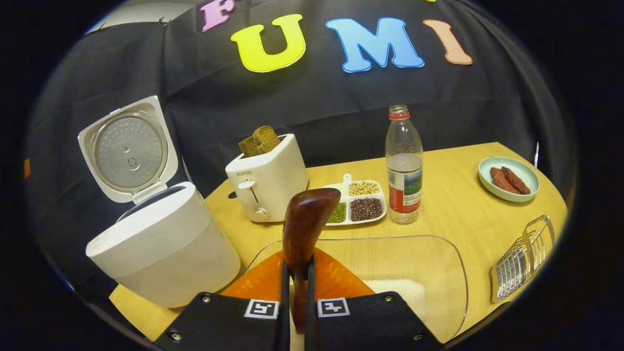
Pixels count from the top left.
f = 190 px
### Find out if the spot at (203, 235) is farther than 4 inches from the camera
Answer yes or no.
yes

### Is the spot at (387, 81) nearer the camera than the spot at (234, 275) is? Answer yes or no.
no

### the camera and the spot at (282, 149) less than 6.6 inches apart? Answer yes or no.
no

### Tell me how far into the scene the spot at (388, 53) sits, measured from the camera. In inches, please. Leave out the unit.
21.8

### what depth is the spot at (250, 66) at
In inches, please. Leave out the unit.
25.3

### What's the camera depth reading for the spot at (227, 103) (inches)? Leave out the unit.
29.1

